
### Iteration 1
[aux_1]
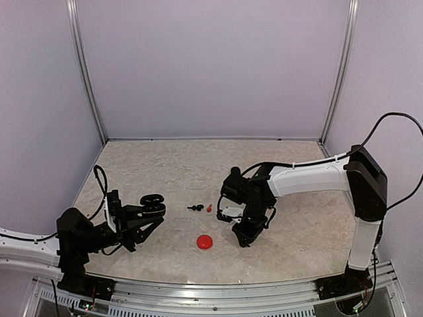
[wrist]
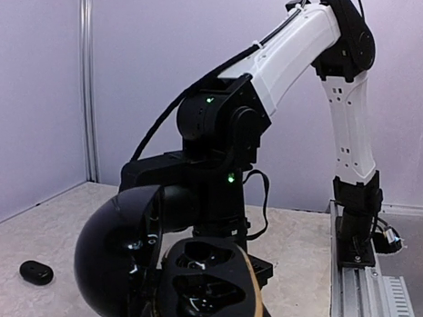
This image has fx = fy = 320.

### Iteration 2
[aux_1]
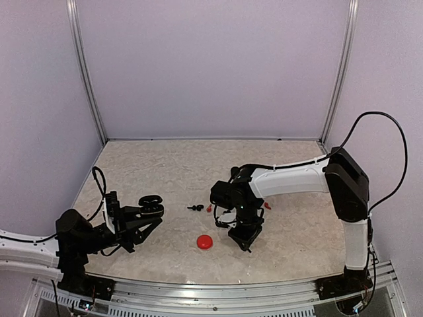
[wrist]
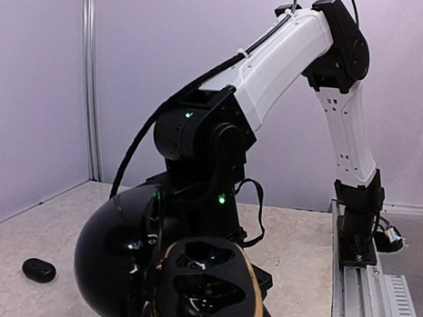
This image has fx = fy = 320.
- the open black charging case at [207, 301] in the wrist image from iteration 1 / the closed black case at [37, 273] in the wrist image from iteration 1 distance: 488 millimetres
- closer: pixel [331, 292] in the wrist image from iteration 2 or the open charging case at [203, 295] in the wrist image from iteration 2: The open charging case at [203, 295] in the wrist image from iteration 2
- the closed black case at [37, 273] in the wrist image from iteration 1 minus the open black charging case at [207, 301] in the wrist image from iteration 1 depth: 372 millimetres
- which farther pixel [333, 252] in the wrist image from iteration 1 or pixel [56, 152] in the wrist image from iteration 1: Pixel [56, 152] in the wrist image from iteration 1
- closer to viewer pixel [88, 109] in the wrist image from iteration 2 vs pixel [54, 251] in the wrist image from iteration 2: Pixel [54, 251] in the wrist image from iteration 2
